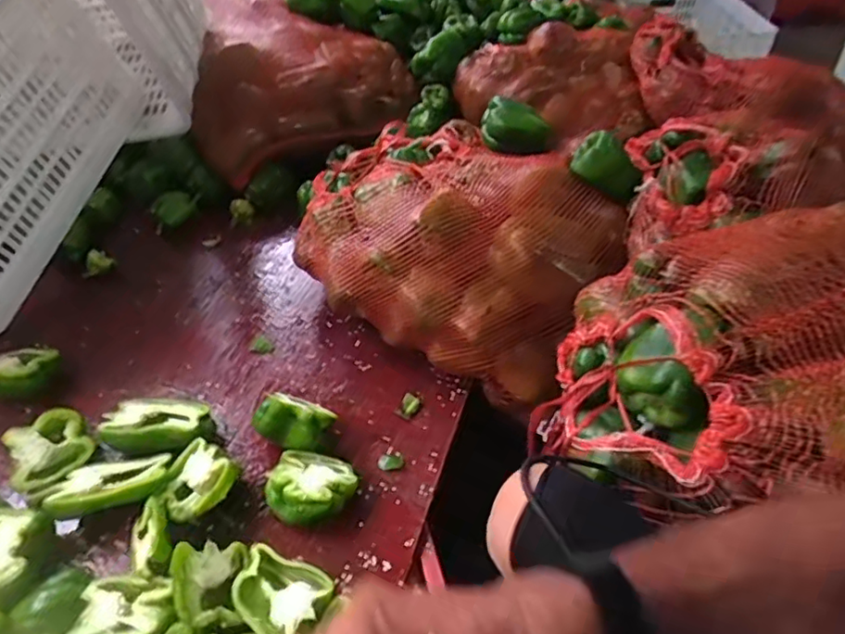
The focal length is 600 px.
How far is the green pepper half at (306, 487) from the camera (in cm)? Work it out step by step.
Opposite edges: (264, 487), (358, 487)
True size ~ 10.4 cm
Size in pixels = 358 - 264 = 94 px
Depth = focal length * true size / size in pixels = 600 * 10.4 / 94 = 66.4 cm
